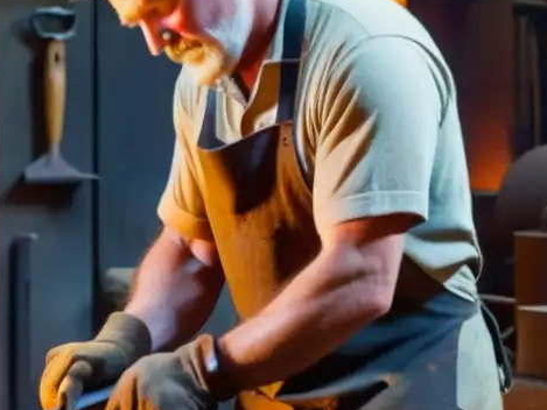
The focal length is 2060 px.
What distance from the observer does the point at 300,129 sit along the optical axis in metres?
3.07

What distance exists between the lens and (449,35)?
5522mm

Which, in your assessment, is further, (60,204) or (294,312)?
(60,204)

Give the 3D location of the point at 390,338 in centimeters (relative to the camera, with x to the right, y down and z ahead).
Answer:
(17, 20, 311)

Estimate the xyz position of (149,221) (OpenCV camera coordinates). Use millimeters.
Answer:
(-306, 42, 5093)

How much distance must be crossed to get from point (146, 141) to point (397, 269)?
2.21 m

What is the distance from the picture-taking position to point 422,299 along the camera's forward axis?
3.12 metres

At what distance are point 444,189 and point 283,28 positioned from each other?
34 centimetres

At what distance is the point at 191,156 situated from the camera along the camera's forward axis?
3.32 metres

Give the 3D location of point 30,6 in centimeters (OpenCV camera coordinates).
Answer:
(-58, -48, 490)

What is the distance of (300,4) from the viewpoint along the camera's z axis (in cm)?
310

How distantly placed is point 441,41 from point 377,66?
102 inches

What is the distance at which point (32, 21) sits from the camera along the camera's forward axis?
487cm

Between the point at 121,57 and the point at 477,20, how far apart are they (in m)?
1.03

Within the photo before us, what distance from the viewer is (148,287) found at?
3399mm

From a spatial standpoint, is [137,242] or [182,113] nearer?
[182,113]

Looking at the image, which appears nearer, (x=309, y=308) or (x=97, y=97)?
(x=309, y=308)

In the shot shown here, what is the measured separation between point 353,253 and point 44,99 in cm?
209

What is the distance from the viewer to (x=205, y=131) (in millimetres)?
3250

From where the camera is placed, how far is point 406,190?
2893 mm

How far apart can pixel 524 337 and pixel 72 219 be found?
1162mm
